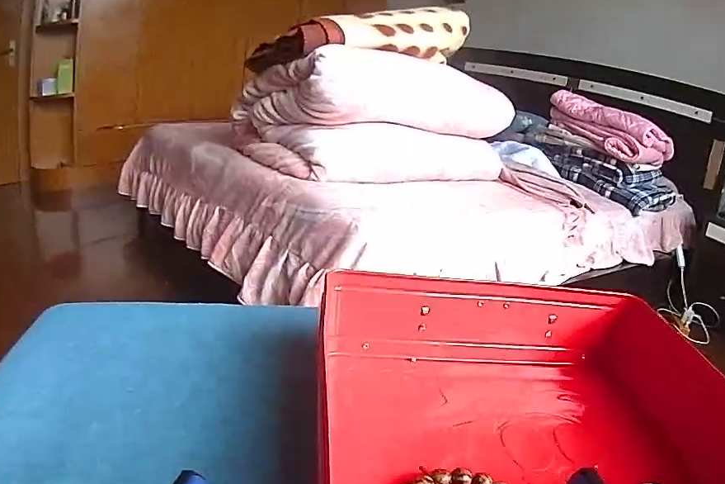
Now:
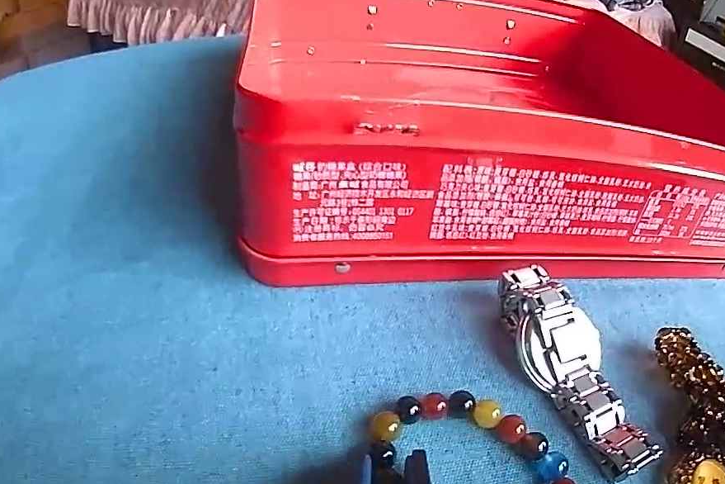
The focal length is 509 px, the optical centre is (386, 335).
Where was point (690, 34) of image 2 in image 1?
[710, 228]
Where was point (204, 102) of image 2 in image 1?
[266, 405]
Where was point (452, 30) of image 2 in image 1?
[498, 328]
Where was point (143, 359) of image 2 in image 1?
out of view
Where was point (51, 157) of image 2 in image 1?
[122, 446]
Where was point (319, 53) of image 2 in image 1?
[373, 349]
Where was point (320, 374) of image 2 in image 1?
out of view
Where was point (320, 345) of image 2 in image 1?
out of view
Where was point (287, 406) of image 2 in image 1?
out of view
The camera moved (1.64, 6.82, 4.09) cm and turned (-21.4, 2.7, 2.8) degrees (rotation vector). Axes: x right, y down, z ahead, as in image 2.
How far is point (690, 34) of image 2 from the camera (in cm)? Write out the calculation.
Same point in image 1: (710, 228)
Lens distortion: too large to triangulate
Estimated depth: about 149.4 cm
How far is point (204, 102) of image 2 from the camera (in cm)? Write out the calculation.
Same point in image 1: (266, 405)
Lens distortion: too large to triangulate
Estimated depth: about 25.9 cm
